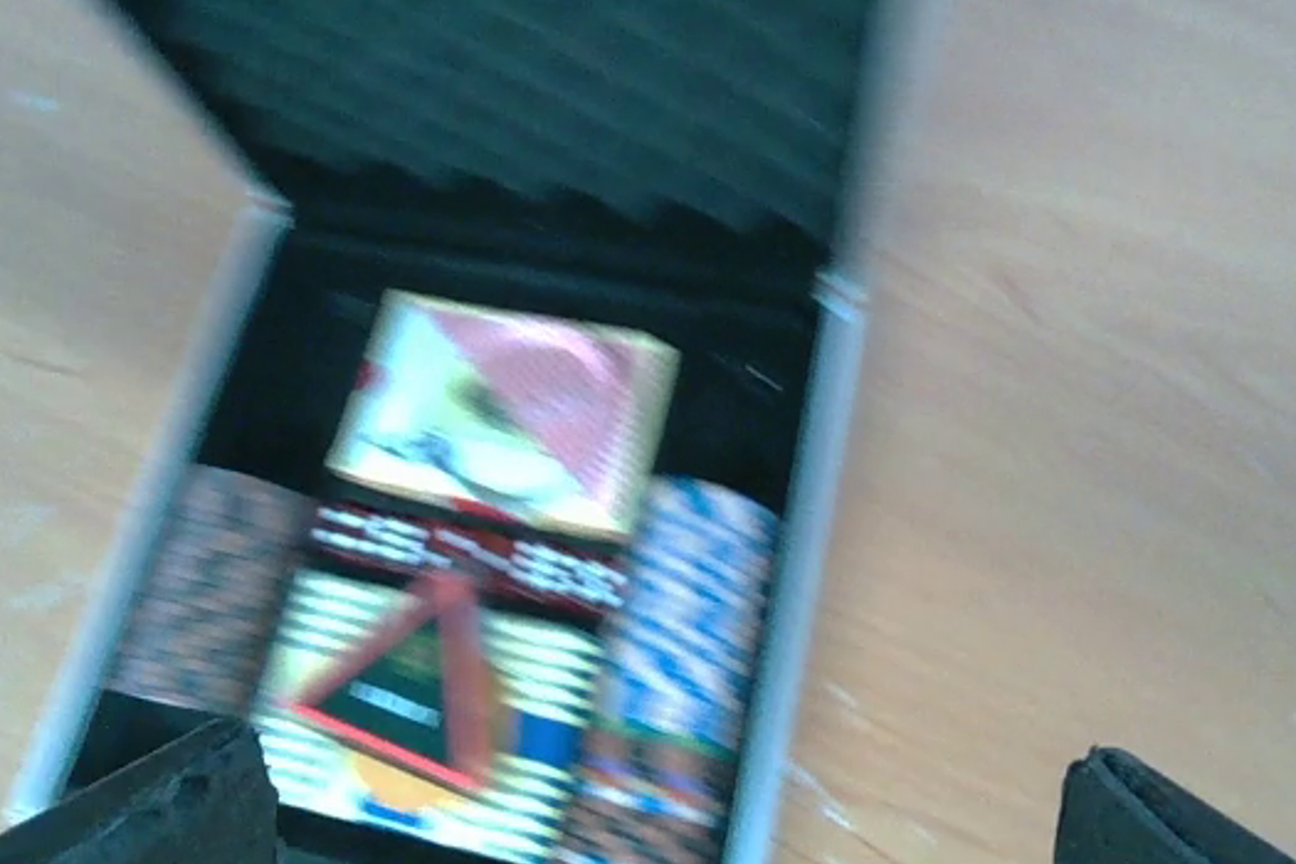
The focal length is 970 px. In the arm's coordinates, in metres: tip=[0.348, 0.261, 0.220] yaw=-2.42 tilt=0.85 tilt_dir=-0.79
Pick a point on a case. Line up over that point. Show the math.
Case: pixel (566, 87)
Going straight down, the gripper lands at: (718, 803)
Error right in the image ≈ -0.035 m
Error up in the image ≈ 0.178 m
Image right, in the arm's axes = (cos(yaw), sin(yaw)) = (cos(-2.42), sin(-2.42)) = (-0.751, -0.661)
Image up, in the arm's axes = (-sin(yaw), cos(yaw)) = (0.661, -0.751)
Move = error right · image right + error up · image up = -0.035 · (-0.751, -0.661) + 0.178 · (0.661, -0.751) = (0.144, -0.111) m
Target = tip + move = (0.348, 0.261) + (0.144, -0.111) = (0.492, 0.150) m
Length of the move = √(0.144² + (-0.111)²) = 0.182 m
Lined up to begin with (within 0.02 m)? 0.182 ≥ 0.02, so no
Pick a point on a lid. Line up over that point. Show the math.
Lid: pixel (620, 43)
Going straight down, the gripper lands at: (718, 803)
Error right in the image ≈ -0.018 m
Error up in the image ≈ 0.173 m
Image right, in the arm's axes = (cos(yaw), sin(yaw)) = (cos(-2.42), sin(-2.42)) = (-0.751, -0.661)
Image up, in the arm's axes = (-sin(yaw), cos(yaw)) = (0.661, -0.751)
Move = error right · image right + error up · image up = -0.018 · (-0.751, -0.661) + 0.173 · (0.661, -0.751) = (0.128, -0.118) m
Target = tip + move = (0.348, 0.261) + (0.128, -0.118) = (0.476, 0.143) m
Length of the move = √(0.128² + (-0.118)²) = 0.174 m
Lined up to begin with (within 0.02 m)? 0.174 ≥ 0.02, so no
